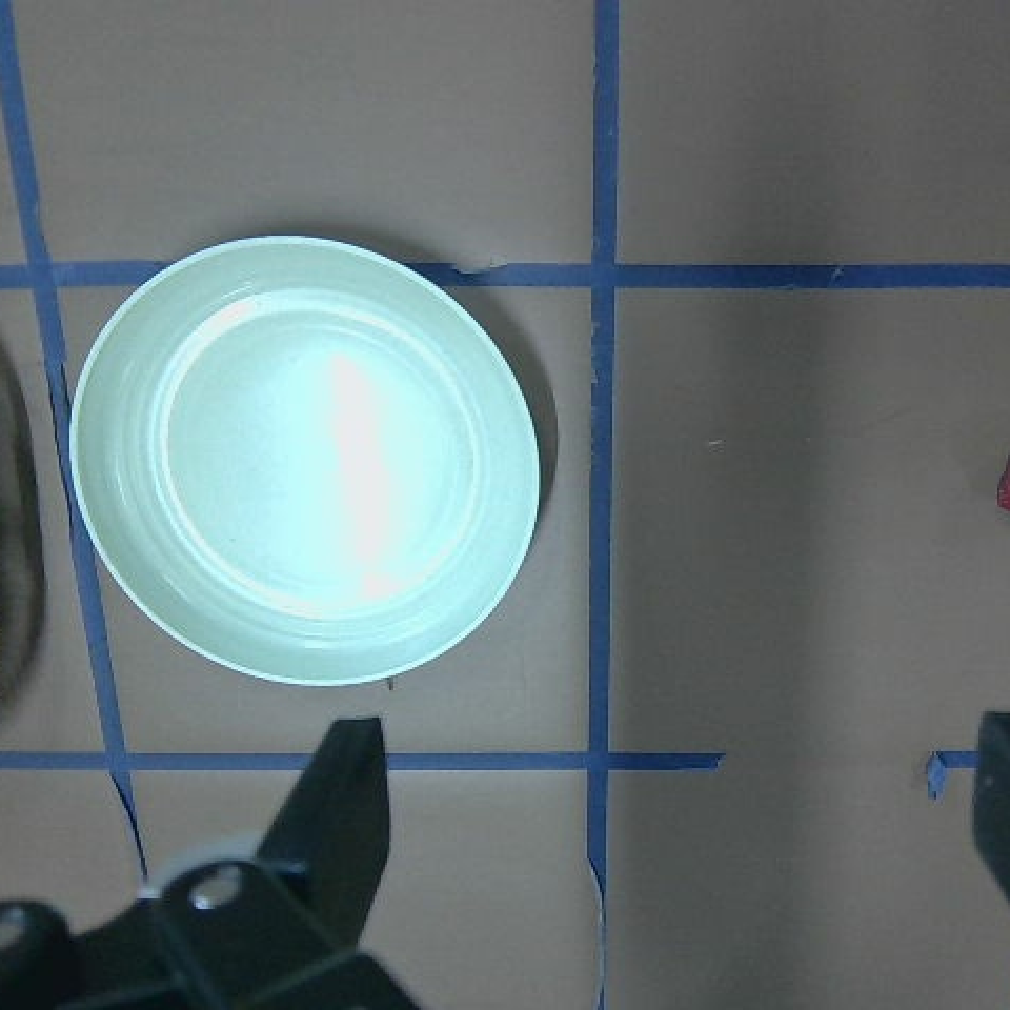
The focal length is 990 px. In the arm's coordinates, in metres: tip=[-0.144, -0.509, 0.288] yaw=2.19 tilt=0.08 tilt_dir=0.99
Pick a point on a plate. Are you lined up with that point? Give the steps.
Plate: pixel (308, 463)
Spot straight below the gripper: (628, 407)
Gap right in the image ≈ -0.142 m
Gap up in the image ≈ -0.022 m
Image right, in the arm's axes = (cos(yaw), sin(yaw)) = (cos(2.19), sin(2.19)) = (-0.580, 0.814)
Image up, in the arm's axes = (-sin(yaw), cos(yaw)) = (-0.814, -0.580)
Move = gap right · image right + gap up · image up = -0.142 · (-0.580, 0.814) + (-0.022) · (-0.814, -0.580) = (0.100, -0.103) m
Target = tip + move = (-0.144, -0.509) + (0.100, -0.103) = (-0.044, -0.612) m
Distance to move = √(0.100² + (-0.103)²) = 0.144 m
Lined up (within 0.02 m)? 0.144 ≥ 0.02, so no
